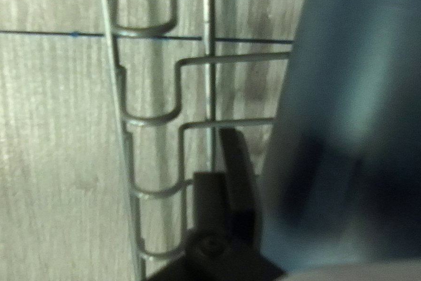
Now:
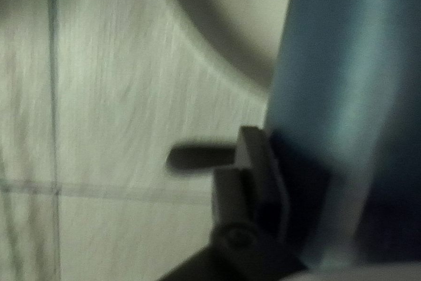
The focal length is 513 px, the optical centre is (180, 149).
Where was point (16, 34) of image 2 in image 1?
out of view
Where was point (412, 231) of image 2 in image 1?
moved
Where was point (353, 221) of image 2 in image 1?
moved
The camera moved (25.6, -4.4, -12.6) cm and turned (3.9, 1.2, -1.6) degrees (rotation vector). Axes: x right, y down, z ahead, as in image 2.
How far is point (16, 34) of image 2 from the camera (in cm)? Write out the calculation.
Same point in image 1: out of view, so can't triangulate
Estimated depth ~ 28.7 cm
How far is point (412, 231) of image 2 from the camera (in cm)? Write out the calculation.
Same point in image 1: it moved, so can't triangulate
Estimated depth ~ 12.2 cm
